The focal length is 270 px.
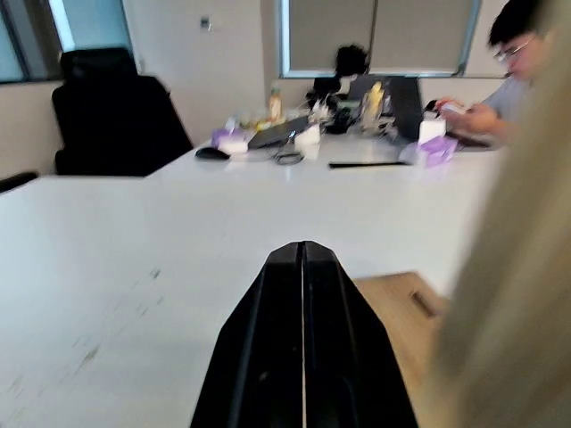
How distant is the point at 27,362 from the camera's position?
0.234 meters

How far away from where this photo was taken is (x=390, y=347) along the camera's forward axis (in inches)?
2.32

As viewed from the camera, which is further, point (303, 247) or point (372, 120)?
point (372, 120)

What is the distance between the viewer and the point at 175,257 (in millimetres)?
377

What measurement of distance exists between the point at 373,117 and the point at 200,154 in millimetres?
835

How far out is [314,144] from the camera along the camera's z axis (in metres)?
1.014

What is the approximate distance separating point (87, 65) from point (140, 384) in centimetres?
147.0

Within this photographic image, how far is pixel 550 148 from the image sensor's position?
8.2cm

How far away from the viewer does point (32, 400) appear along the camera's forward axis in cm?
20.5

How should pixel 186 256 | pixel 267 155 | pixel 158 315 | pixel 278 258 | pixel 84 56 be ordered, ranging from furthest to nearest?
1. pixel 84 56
2. pixel 267 155
3. pixel 186 256
4. pixel 158 315
5. pixel 278 258

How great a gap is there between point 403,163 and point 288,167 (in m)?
0.336

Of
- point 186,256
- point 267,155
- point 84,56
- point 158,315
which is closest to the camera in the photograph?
point 158,315

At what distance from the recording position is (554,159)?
8.2cm

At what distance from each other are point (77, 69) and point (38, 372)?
1.423m

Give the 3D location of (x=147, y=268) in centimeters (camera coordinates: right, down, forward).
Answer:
(-19.3, 4.9, 35.4)

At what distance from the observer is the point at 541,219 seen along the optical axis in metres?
0.088

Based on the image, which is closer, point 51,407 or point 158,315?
point 51,407

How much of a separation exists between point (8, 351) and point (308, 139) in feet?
3.042

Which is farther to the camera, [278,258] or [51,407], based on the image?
[51,407]

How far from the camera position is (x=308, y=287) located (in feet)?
0.229

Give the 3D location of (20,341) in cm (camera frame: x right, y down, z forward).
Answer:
(-26.0, 10.5, 25.2)

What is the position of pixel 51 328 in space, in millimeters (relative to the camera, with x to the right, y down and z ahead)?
(-242, 97, 267)

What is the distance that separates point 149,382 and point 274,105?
1282mm
